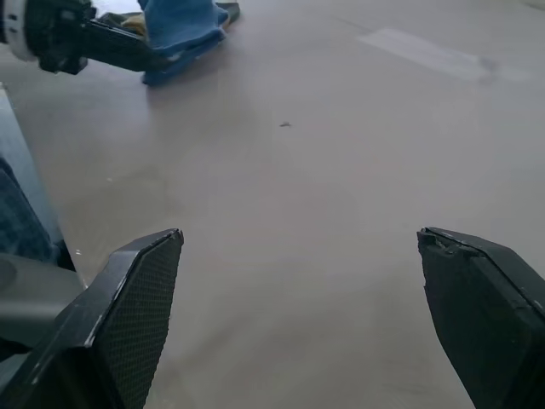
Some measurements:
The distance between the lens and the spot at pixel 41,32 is 27.4 cm.
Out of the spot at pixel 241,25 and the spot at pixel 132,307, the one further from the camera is the spot at pixel 241,25.
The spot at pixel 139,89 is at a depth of 32.9 cm.
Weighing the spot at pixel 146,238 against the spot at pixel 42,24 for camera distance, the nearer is the spot at pixel 146,238.
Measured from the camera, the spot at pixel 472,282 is 7.2 cm away.
